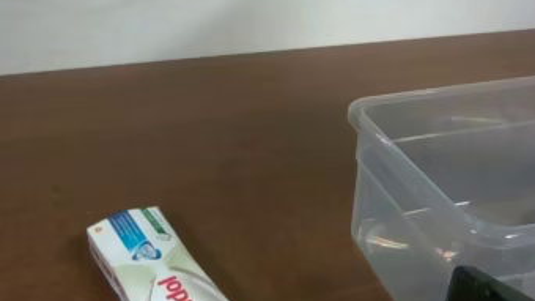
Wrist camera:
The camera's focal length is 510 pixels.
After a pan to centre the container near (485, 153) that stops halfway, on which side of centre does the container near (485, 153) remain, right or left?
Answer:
right
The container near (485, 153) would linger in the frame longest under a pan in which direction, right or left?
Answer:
right
